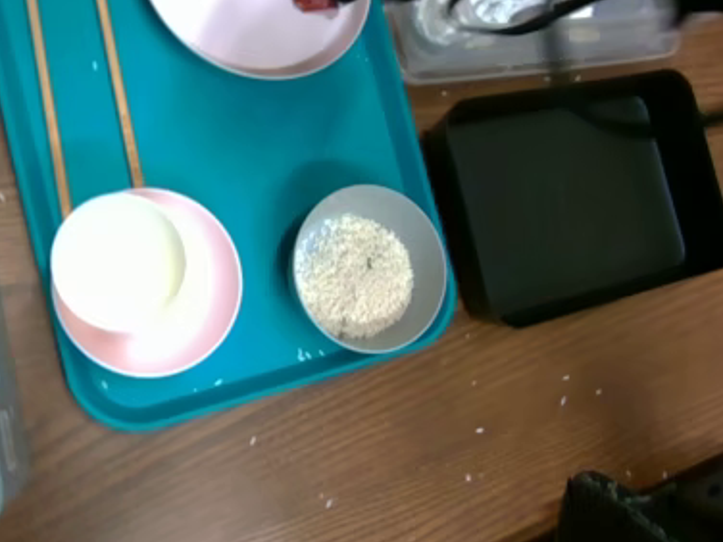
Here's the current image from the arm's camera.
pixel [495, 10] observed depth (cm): 52.6
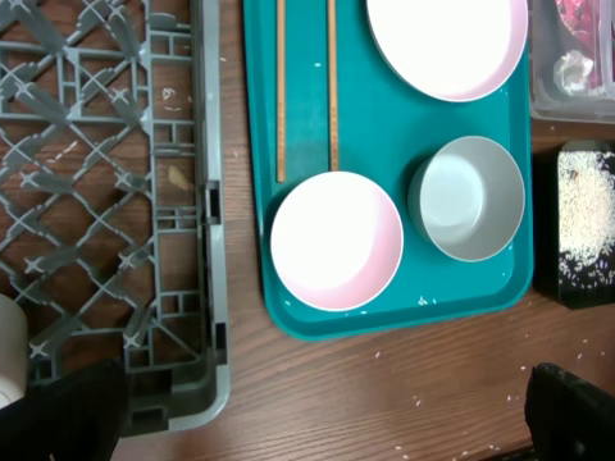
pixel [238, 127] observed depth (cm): 37.9
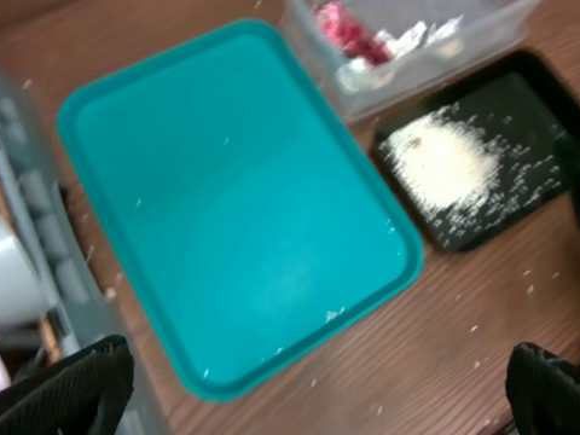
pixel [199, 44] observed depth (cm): 52.7
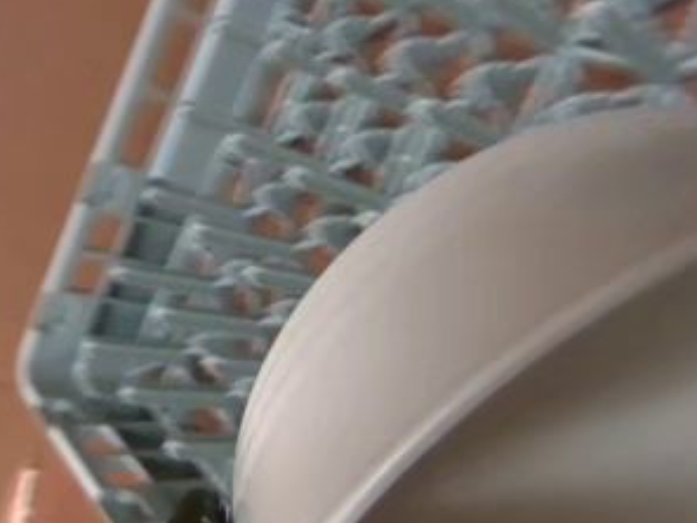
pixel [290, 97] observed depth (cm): 47.0
